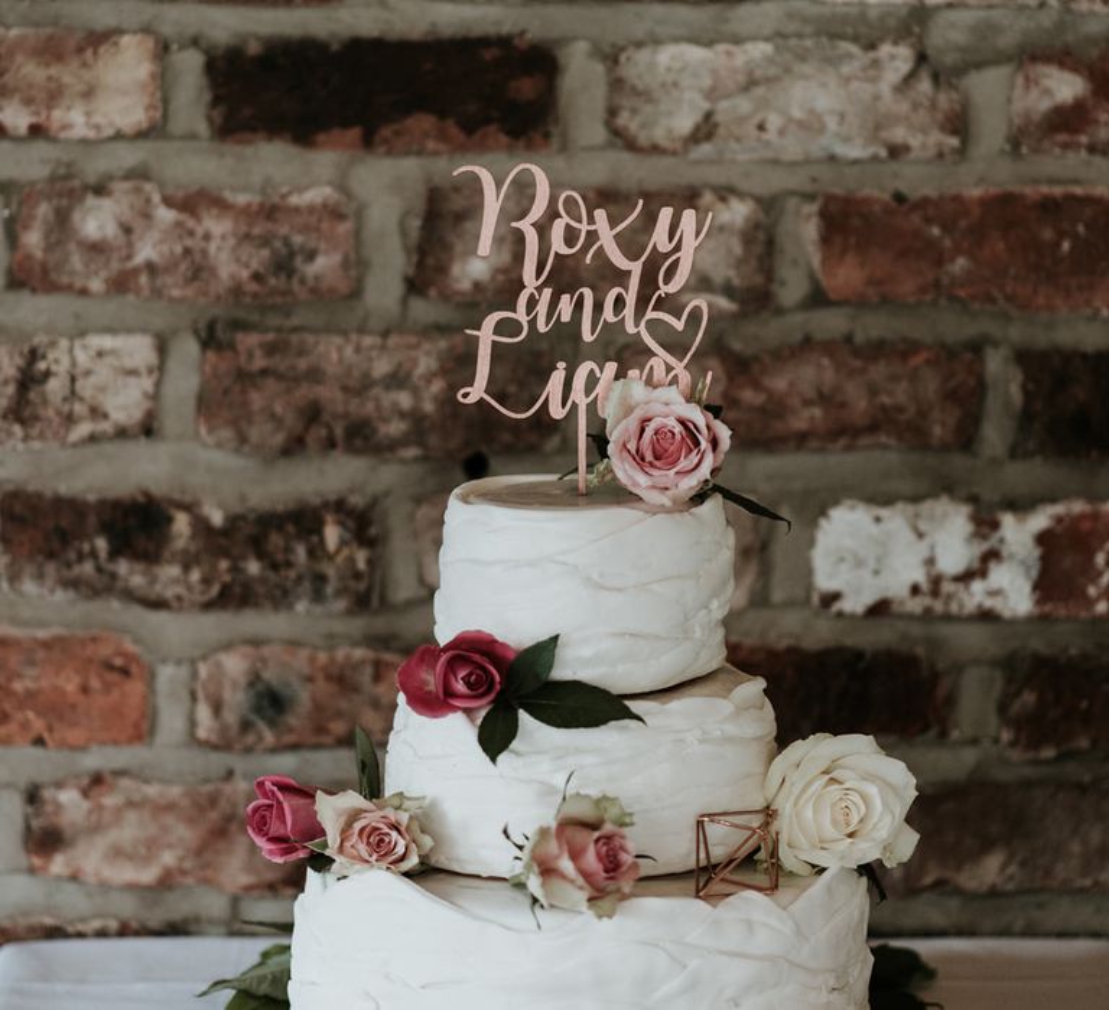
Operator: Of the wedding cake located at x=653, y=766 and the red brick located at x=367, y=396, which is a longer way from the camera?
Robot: the red brick
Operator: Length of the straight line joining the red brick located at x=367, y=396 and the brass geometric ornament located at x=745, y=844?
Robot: about 0.451 metres
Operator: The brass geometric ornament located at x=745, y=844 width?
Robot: about 0.048 metres
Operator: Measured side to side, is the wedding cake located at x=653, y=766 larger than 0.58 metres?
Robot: no
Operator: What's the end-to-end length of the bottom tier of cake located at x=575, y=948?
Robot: about 0.276 metres
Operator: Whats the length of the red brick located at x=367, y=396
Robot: about 0.229 metres
